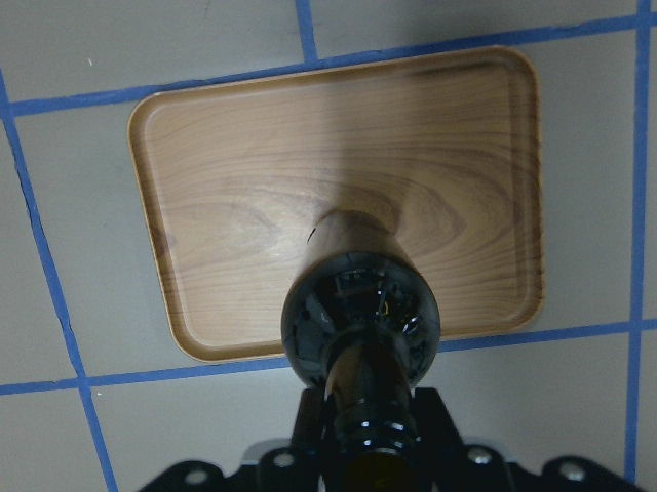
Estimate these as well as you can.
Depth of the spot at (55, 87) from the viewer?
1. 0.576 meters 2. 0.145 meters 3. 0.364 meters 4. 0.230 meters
3.

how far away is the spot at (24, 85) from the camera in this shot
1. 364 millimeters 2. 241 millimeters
1.

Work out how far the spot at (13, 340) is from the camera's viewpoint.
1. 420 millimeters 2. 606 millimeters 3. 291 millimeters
1.

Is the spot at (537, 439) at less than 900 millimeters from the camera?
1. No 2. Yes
2.

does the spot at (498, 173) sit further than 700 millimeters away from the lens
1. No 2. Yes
1.

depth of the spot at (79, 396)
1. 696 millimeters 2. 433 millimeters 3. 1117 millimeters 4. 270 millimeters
2.

